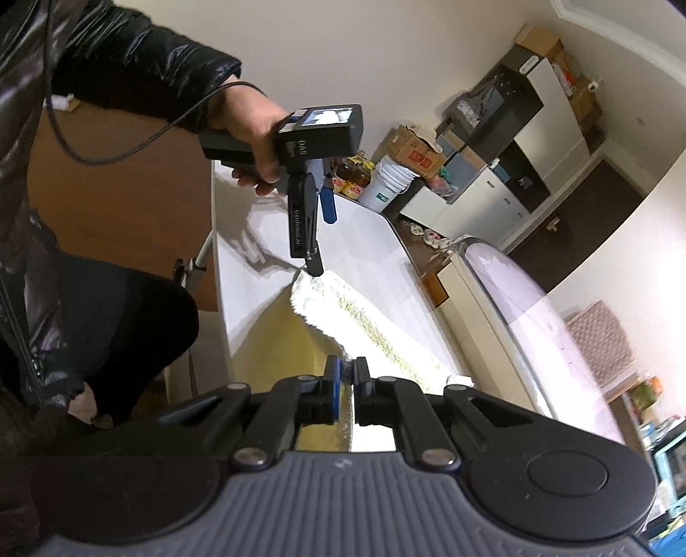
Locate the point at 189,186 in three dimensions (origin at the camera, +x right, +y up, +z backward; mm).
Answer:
(-747, 487, -1365)

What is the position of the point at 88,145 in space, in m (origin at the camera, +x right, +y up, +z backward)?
(-1.269, 0.704, -1.084)

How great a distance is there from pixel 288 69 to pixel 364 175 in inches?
37.24

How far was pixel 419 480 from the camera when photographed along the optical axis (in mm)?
49

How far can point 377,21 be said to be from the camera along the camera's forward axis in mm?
1525

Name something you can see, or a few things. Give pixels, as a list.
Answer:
- towel [365,317]

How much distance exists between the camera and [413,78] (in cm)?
193.9

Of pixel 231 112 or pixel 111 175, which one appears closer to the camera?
pixel 231 112

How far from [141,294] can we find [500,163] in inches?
123.50

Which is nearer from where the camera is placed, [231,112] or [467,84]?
[231,112]

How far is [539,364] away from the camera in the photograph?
0.449 metres

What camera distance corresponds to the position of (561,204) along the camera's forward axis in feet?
9.772

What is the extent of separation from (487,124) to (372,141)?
1.097m

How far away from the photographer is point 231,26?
1328 mm

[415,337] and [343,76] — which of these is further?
[343,76]

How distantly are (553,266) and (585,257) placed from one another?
16.11 inches

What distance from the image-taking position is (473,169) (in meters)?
2.492

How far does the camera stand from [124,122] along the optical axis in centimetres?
135.7
